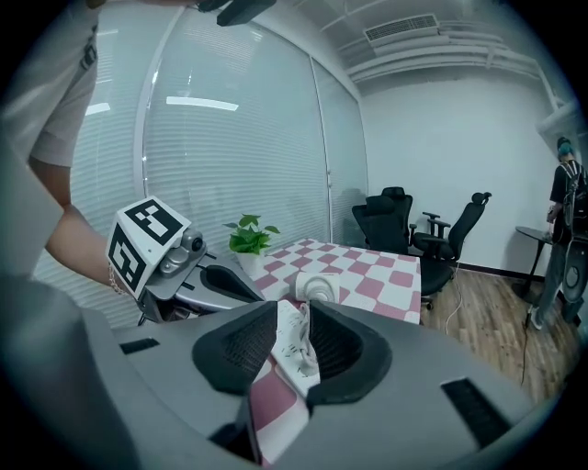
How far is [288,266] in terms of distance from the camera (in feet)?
1.64

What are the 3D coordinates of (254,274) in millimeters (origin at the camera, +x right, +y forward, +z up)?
(-140, 467, -151)

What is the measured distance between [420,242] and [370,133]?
1741mm

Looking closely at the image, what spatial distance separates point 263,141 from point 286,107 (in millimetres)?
339

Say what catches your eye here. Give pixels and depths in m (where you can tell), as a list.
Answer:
- strip [294,349]
- coil [317,285]: 0.280 m
- potted plant [248,240]: 0.460 m

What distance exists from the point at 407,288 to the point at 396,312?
0.10 m

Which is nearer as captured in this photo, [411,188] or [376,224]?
[376,224]

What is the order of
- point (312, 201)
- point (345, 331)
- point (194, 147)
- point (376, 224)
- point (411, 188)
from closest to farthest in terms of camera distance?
point (345, 331), point (194, 147), point (312, 201), point (376, 224), point (411, 188)

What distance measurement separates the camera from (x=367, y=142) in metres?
1.83

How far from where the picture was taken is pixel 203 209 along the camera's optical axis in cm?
49.0

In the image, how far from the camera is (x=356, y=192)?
5.118 ft

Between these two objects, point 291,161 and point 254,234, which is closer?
point 254,234

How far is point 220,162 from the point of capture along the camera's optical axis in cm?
51.2

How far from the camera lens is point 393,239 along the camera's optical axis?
114.0 centimetres

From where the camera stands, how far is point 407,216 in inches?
64.77

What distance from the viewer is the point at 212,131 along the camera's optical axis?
1.523 ft

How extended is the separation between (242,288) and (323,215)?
989 mm

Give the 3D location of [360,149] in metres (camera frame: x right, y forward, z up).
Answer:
(0.893, 1.615, 1.101)
